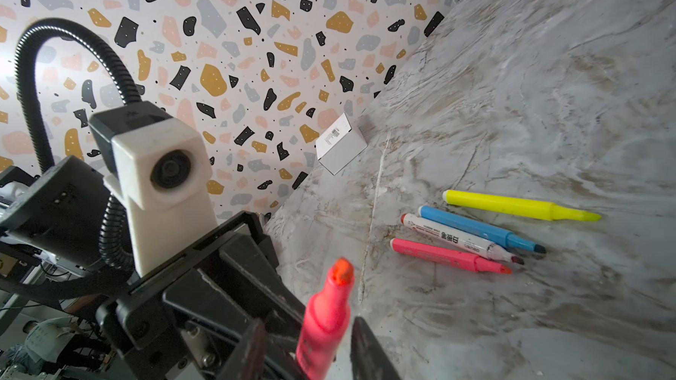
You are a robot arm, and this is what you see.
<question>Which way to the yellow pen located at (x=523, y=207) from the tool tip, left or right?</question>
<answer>right</answer>
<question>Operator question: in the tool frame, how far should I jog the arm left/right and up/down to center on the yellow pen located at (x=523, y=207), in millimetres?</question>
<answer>191 mm to the right, then 29 mm down</answer>
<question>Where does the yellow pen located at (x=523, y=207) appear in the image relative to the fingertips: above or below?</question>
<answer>above</answer>
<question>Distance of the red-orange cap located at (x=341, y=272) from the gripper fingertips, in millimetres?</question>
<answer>39 mm</answer>
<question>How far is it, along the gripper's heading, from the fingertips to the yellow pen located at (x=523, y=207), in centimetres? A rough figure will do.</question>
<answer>13 cm</answer>
